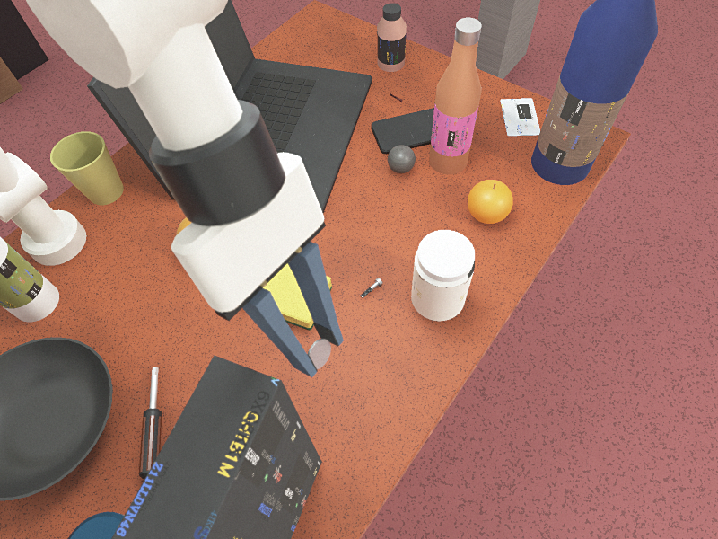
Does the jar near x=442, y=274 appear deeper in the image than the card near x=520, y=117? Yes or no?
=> No.
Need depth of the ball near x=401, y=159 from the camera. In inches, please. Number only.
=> 30.4
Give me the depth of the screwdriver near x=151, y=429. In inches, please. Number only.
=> 23.4
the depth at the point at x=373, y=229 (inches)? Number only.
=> 29.7
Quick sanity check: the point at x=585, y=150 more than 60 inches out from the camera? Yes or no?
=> No.
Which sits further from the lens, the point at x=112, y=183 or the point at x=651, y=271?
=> point at x=651, y=271
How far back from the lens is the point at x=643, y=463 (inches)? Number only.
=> 51.2
